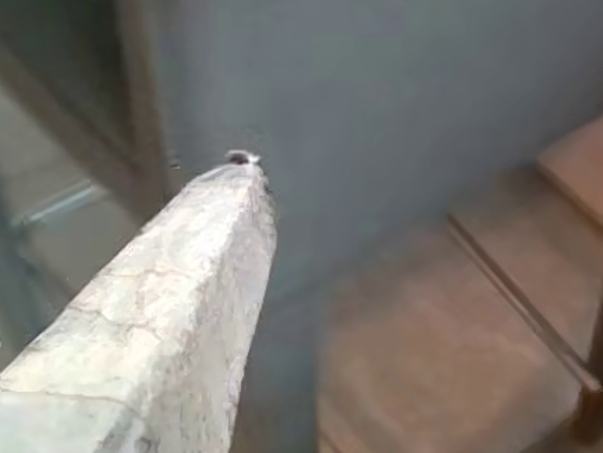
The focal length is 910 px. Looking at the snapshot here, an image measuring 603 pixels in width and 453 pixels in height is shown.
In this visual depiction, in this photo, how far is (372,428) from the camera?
3.013ft

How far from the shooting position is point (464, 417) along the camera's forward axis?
0.921 metres

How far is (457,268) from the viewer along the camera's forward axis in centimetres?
104.6

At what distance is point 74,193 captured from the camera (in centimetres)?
113.1

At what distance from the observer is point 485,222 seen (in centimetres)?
108.5

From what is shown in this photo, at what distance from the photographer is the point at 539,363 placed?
3.144 ft

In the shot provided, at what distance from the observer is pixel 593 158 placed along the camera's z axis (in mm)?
991

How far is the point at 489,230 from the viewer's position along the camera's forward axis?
1073 mm

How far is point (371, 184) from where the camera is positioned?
16.15 inches
